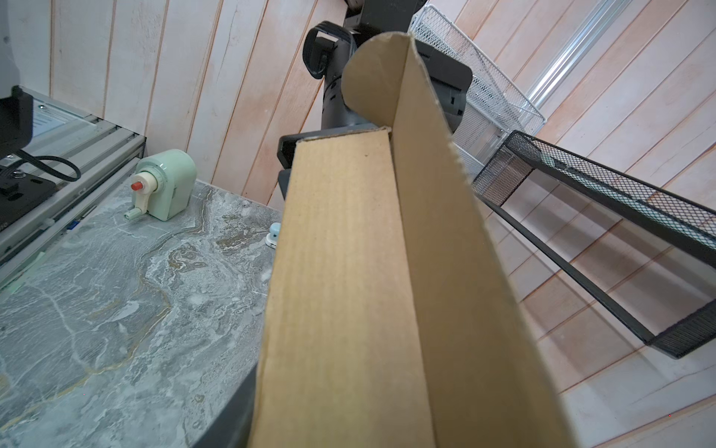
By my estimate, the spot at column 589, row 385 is 409 millimetres from the camera.
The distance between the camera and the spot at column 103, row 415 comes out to 208 millimetres.
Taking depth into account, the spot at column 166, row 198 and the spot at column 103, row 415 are 248 millimetres apart.
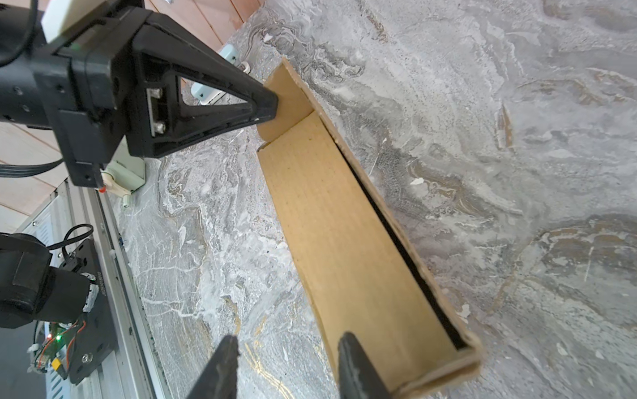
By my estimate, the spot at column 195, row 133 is 174 millimetres from the camera.
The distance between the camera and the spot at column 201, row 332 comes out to 340 millimetres.
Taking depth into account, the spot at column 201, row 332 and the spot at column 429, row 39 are 435 millimetres apart.
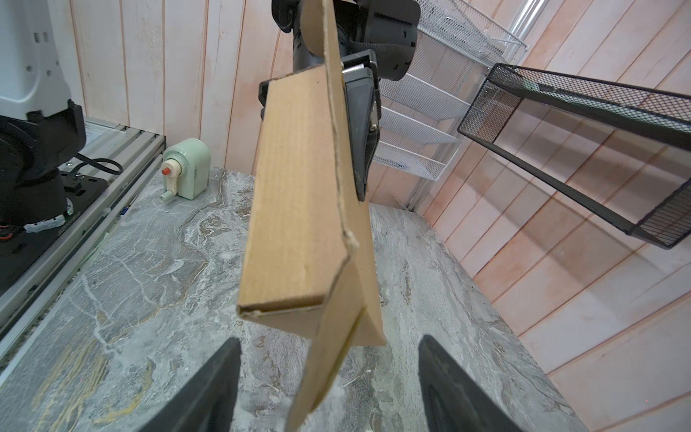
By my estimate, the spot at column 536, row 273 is 496 millimetres from the camera.
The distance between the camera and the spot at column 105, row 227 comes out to 347 millimetres.
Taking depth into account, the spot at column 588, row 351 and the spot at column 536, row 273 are 136 millimetres apart.
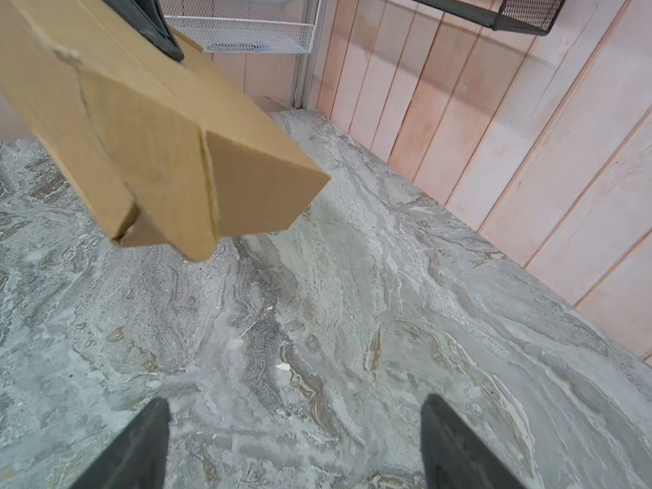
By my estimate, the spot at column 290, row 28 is 601 millimetres from the camera.
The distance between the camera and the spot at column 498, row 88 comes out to 505 millimetres.
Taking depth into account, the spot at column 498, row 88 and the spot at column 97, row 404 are 592 millimetres apart.
